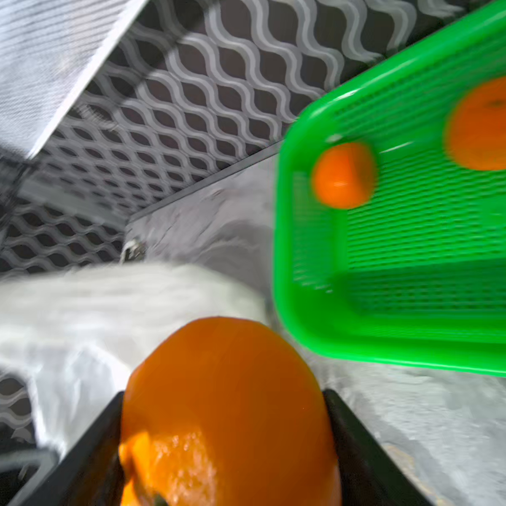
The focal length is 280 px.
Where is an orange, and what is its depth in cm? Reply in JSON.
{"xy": [227, 431], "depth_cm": 6.6}
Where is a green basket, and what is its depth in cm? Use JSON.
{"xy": [482, 271], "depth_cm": 26.5}
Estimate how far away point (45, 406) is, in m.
0.252
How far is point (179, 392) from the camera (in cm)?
7.1
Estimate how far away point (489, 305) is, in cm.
25.6
